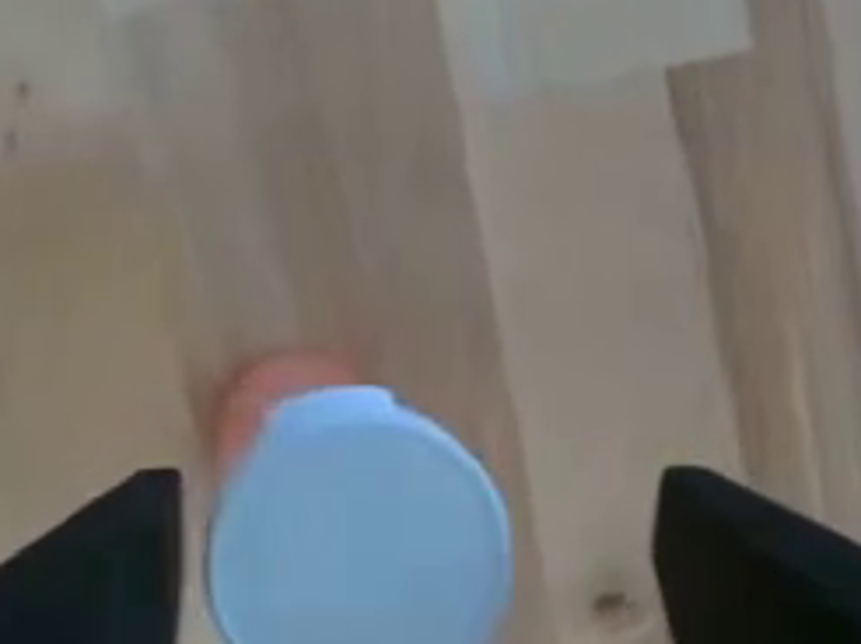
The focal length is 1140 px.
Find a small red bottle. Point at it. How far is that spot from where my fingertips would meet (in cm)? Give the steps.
Where the fingertips would meet: at (449, 531), depth ≈ 10.9 cm
Small red bottle: at (355, 547), depth ≈ 9.9 cm
Ahead = object depth - fingertip depth = 9.9 - 10.9 = -1.0 cm
Right of the fingertips ≈ -0.9 cm
Down from the fingertips ≈ 0.0 cm
Total distance = √(ahead² + right² + down²) = √((-1.0)² + (-0.9)² + 0.0²) = 1.3 cm
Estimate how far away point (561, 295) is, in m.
0.162
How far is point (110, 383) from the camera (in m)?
0.156
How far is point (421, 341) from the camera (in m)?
0.161
